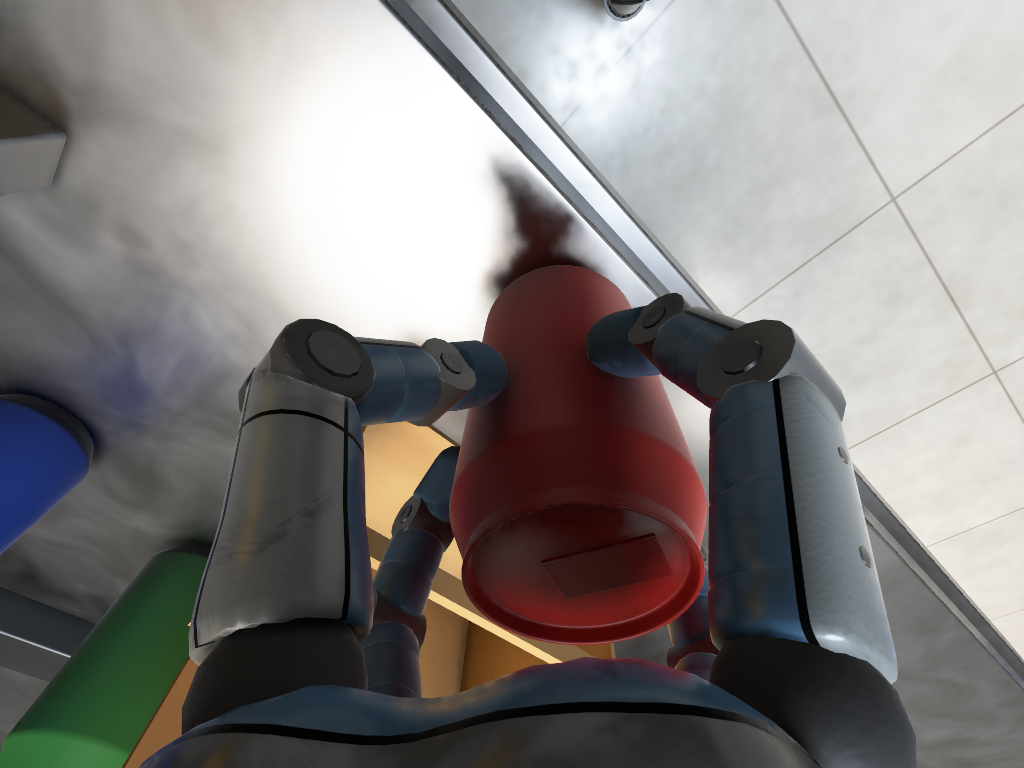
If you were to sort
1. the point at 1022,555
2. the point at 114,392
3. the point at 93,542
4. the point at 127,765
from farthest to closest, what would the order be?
the point at 1022,555 > the point at 93,542 > the point at 114,392 > the point at 127,765

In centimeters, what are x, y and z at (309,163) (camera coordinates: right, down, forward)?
(-7.2, -7.9, 16.5)

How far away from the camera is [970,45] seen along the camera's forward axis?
81.7cm

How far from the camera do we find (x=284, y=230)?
0.179m

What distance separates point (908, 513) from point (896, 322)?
0.746 metres

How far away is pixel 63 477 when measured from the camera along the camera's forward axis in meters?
0.224

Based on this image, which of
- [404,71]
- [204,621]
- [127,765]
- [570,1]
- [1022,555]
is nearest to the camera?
[204,621]

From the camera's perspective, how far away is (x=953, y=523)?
1.486 meters

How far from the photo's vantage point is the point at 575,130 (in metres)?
0.917

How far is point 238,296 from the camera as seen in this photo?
19.5 centimetres

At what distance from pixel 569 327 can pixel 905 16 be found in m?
1.133

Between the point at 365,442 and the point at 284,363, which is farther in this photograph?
the point at 365,442

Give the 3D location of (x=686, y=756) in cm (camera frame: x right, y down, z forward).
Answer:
(1.0, 2.2, 2.7)

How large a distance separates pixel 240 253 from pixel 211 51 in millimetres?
67

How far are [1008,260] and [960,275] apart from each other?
91 millimetres

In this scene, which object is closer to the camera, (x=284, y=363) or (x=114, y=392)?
(x=284, y=363)

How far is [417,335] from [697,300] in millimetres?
145

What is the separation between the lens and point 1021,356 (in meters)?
1.148

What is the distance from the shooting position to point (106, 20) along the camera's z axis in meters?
0.144

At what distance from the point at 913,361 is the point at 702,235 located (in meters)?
0.673

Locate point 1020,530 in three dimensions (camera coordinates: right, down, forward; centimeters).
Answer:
(164.5, 47.4, 149.0)

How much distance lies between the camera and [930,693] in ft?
1.170

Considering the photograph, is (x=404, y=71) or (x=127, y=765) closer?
(x=404, y=71)
